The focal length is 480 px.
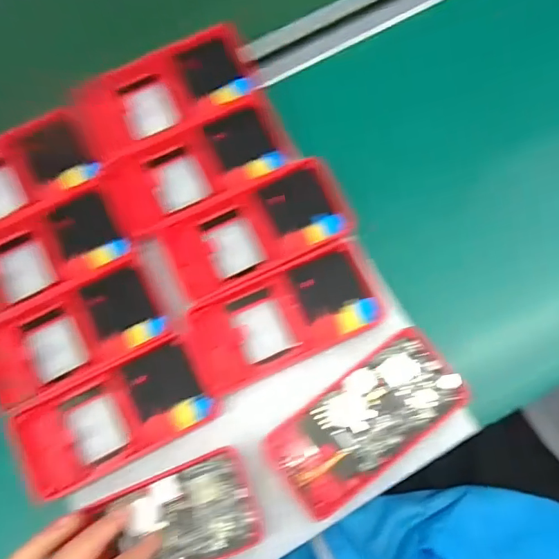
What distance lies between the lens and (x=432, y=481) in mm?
392

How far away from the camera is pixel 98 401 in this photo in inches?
13.02

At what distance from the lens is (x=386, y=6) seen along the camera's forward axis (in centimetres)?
44.4

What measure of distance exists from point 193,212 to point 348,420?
0.174m

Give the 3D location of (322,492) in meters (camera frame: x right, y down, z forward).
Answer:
(0.026, 0.129, 0.277)

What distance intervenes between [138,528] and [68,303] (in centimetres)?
15.5

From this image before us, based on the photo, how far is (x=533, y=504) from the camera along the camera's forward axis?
1.198ft

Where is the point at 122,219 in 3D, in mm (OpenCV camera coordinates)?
(-104, -38, 358)

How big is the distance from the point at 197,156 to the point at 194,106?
3.5 cm

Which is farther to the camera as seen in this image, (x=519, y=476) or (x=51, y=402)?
(x=519, y=476)

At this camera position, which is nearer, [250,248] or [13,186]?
[250,248]

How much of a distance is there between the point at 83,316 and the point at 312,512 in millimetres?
200

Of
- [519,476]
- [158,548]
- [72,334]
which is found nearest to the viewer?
[158,548]

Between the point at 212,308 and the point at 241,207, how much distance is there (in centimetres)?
7.4

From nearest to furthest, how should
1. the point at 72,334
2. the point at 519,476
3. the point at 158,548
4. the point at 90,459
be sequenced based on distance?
the point at 158,548 < the point at 90,459 < the point at 72,334 < the point at 519,476

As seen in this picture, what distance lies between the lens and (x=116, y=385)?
32.8 cm

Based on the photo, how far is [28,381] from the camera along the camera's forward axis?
13.31 inches

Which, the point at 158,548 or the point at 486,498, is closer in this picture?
the point at 158,548

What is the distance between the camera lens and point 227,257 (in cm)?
34.1

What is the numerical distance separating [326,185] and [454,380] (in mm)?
157

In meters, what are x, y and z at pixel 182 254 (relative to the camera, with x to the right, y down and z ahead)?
(-0.062, -0.014, 0.337)

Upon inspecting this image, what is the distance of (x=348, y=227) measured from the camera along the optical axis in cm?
33.5

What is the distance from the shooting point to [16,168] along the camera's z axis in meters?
0.388
